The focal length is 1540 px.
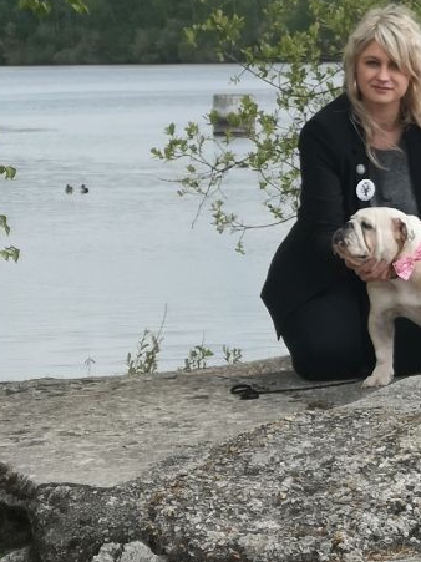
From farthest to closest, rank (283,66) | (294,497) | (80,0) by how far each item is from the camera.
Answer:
(283,66), (80,0), (294,497)

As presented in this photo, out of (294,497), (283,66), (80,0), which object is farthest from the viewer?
(283,66)

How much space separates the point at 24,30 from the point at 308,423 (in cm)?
5265

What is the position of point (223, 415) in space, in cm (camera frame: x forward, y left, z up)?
(731, -6, -64)

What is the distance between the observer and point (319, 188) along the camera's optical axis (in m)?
7.55

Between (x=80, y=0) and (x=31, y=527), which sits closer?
(x=31, y=527)

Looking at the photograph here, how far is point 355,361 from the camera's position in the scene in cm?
786

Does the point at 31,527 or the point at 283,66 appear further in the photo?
the point at 283,66

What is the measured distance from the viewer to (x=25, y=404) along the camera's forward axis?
8022 millimetres

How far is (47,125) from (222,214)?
5143 cm

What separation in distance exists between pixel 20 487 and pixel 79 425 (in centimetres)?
99

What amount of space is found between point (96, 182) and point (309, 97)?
27.3 meters

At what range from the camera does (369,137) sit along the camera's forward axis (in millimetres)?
7692

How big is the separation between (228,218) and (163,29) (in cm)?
4709

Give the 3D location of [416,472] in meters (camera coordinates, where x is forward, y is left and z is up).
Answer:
(5.62, -0.76, -0.70)

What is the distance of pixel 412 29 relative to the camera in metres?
7.40

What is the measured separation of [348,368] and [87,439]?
1587 millimetres

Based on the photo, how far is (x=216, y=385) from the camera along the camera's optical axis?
26.9 feet

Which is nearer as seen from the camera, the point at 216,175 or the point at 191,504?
the point at 191,504

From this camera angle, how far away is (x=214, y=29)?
35.7ft

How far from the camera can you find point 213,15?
10.8 meters

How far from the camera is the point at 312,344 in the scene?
309 inches

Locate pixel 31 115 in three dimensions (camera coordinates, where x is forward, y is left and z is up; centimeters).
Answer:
(7084, 816, 758)
